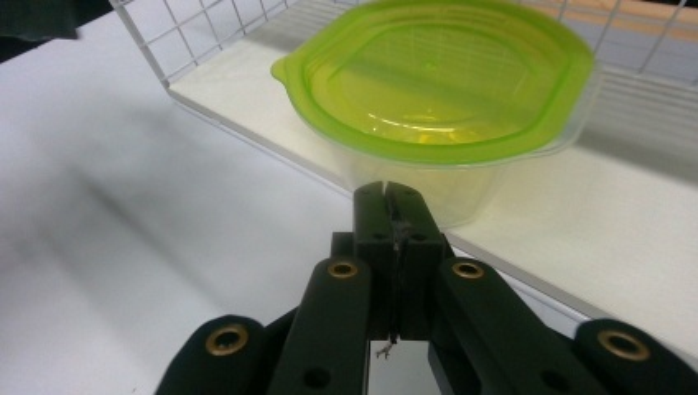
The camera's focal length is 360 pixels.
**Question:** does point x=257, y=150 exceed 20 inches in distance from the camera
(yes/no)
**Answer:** No

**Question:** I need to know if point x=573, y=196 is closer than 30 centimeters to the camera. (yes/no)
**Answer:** Yes

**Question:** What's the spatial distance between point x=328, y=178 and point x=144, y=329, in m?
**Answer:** 0.114 meters

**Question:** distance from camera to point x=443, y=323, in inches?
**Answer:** 2.8 inches

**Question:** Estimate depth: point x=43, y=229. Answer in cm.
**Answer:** 20.5 centimeters

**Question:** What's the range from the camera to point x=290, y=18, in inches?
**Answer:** 11.8 inches

